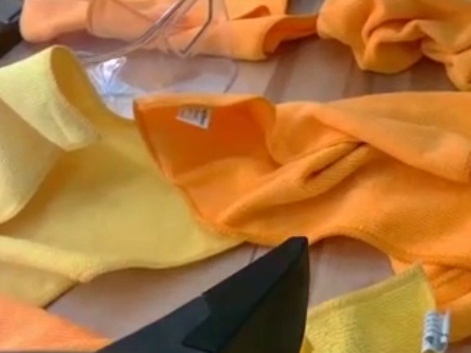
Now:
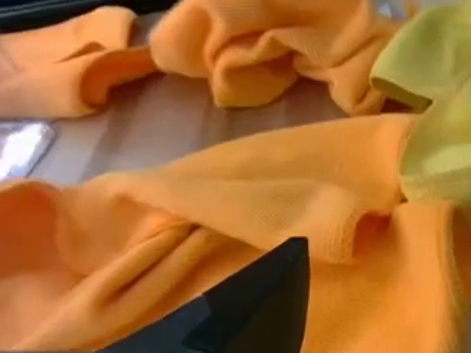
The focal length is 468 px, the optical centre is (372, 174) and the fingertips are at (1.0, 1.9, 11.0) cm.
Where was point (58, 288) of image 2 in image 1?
[265, 169]
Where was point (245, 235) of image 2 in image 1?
[396, 154]
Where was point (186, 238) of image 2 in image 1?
[354, 150]
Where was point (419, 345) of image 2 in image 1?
out of view
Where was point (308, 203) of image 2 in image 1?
[440, 141]
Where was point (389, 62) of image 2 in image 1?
out of view
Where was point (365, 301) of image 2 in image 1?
[469, 208]
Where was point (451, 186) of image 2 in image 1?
out of view
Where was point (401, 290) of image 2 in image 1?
out of view
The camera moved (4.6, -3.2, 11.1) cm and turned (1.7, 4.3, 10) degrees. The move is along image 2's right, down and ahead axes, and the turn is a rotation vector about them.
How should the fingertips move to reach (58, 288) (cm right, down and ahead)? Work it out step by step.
Same point in image 1: (265, 169)
Lens distortion: small
With the camera's turn undone = (265, 169) rotated by (-1.7, -4.3, -10) degrees = (229, 205)
Disparity in x = 229 - 58 = 171 px
Pixels from centre = 229 - 372 = -143 px
Depth = (focal length * move right - pixels from centre * move ahead) / disparity = (468 * 4.6 - (-143) * 11.1) / 171 = (2152.8 - (-1587.3)) / 171 = 3740.1 / 171 = 21.9 cm
Right of the camera ~ -14.9 cm
Down from the camera ~ 5.4 cm
From the fingertips = (right, down, depth) - fingertips = (-14.9, 5.4, 21.9) - (1.0, 1.9, 11.0) = (-15.9, 3.5, 10.9) cm
Is that point where the fingertips would close? no
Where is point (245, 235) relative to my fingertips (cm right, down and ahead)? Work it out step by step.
Same point in image 1: (396, 154)
Lens distortion: small
With the camera's turn undone = (396, 154) rotated by (-1.7, -4.3, -10) degrees = (358, 167)
Disparity in x = 358 - 245 = 113 px
Pixels from centre = 358 - 372 = -14 px
Depth = (focal length * move right - pixels from centre * move ahead) / disparity = (468 * 4.6 - (-14) * 11.1) / 113 = (2152.8 - (-155.4)) / 113 = 2308.2 / 113 = 20.4 cm
Right of the camera = (x - centre x) * depth / focal length = (245 - 372) * 20.4 / 468 = -5.5 cm
Down from the camera = (y - centre y) * depth / focal length = (235 - 174) * 20.4 / 468 = 2.7 cm
From the fingertips = (right, down, depth) - fingertips = (-5.5, 2.7, 20.4) - (1.0, 1.9, 11.0) = (-6.5, 0.8, 9.4) cm
Is that point where the fingertips would close? no
